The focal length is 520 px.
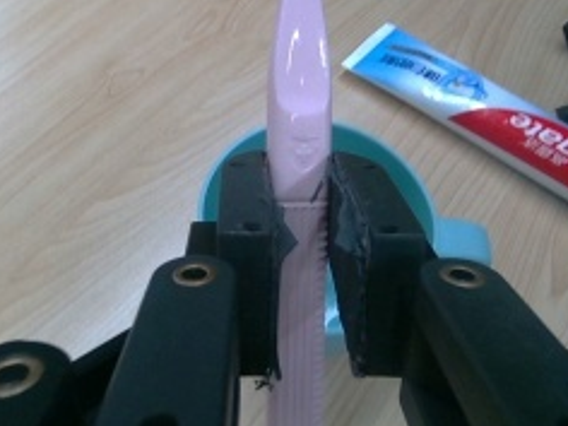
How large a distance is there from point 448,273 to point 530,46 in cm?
37.3

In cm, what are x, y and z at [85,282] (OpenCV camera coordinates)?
(-10.4, 3.6, 27.0)

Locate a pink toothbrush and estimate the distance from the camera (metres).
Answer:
(294,121), 0.099 metres

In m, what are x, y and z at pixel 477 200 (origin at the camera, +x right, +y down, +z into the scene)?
(0.118, -0.007, 0.323)

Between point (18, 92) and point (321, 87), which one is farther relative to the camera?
point (18, 92)

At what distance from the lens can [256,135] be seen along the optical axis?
0.672 feet

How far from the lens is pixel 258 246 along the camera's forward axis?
0.081 meters

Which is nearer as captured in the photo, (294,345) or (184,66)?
(294,345)

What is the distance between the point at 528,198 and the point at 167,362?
1.033 ft

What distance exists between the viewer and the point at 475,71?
373 millimetres

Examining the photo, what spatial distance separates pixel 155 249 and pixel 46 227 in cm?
6.1

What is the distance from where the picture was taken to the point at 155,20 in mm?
359

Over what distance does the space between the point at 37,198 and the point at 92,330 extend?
0.085 meters

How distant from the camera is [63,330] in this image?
0.258 m

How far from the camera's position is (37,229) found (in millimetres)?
280

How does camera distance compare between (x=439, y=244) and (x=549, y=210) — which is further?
(x=549, y=210)

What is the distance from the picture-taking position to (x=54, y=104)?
317 mm

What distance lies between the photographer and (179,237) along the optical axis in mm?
288

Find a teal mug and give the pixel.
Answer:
[393, 174]
